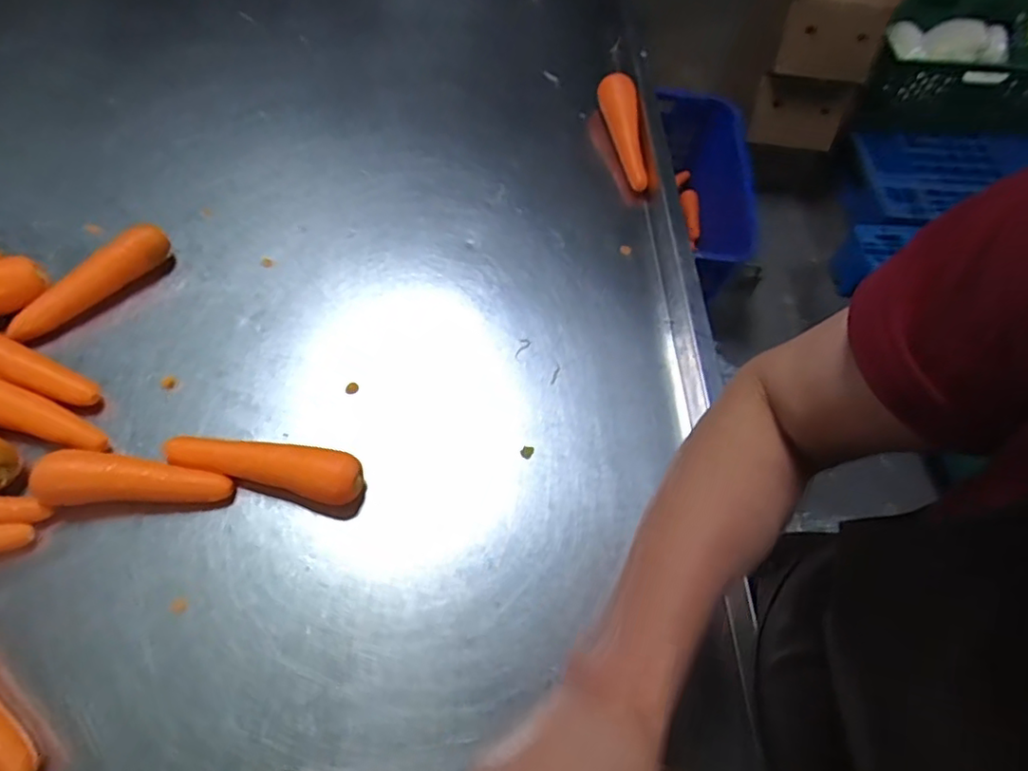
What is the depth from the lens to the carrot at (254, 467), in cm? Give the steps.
Edges: (166, 440), (364, 490)
Physical size across the view ≈ 18.1 cm
Size in pixels = √((364 − 166)² + (490 − 440)²) = 204 px
Focal length ≈ 600 px
Distance from the camera = focal length × physical size ÷ size in pixels = 600 × 18.1 ÷ 204 = 53.2 cm
